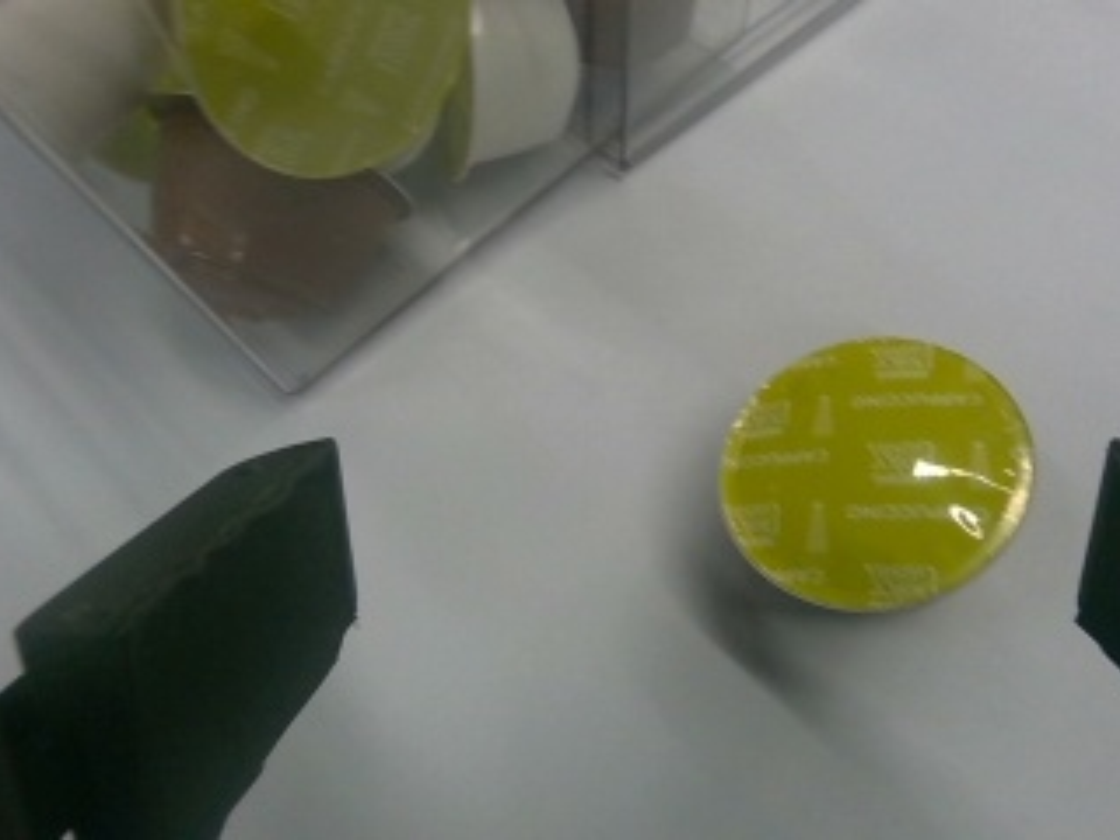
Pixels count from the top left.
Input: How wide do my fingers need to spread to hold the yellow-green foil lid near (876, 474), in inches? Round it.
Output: 2 in
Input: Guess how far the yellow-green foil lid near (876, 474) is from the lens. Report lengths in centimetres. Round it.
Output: 13 cm
